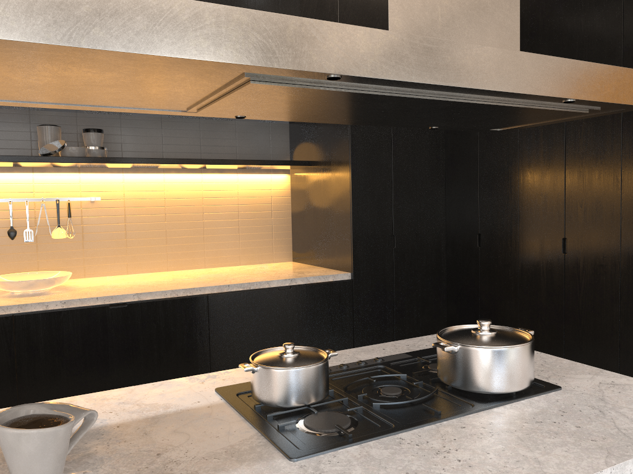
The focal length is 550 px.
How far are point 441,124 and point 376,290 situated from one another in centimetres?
260

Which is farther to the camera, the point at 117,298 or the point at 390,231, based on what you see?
the point at 390,231

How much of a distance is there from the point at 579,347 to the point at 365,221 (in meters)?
1.64

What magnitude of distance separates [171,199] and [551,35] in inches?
116

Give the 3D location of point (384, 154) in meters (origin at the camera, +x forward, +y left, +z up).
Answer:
(4.10, -0.51, 0.62)

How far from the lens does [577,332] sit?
3.40 meters

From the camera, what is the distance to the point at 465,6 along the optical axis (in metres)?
1.21

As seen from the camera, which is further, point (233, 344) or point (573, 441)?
point (233, 344)

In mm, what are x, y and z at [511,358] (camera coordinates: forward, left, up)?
(1404, -499, -311)

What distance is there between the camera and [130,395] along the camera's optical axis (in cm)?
151

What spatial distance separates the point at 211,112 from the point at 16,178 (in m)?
3.16

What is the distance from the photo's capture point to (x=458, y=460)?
3.59 feet

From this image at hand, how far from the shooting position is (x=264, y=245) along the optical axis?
477 cm

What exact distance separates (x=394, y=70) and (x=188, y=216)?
361 cm

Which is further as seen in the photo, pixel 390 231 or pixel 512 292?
pixel 390 231

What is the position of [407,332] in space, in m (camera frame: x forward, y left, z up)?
(4.27, -0.71, -0.74)

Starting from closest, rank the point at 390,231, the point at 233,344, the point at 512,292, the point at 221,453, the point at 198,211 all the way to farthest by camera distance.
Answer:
the point at 221,453 < the point at 233,344 < the point at 512,292 < the point at 390,231 < the point at 198,211

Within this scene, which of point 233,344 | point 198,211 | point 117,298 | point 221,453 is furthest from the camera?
point 198,211

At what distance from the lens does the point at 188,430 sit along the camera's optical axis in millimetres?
1273

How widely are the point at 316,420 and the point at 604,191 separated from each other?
263 centimetres

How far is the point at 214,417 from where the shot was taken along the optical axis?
4.42 ft

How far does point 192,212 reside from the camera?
445cm

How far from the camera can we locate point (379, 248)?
4.11 m
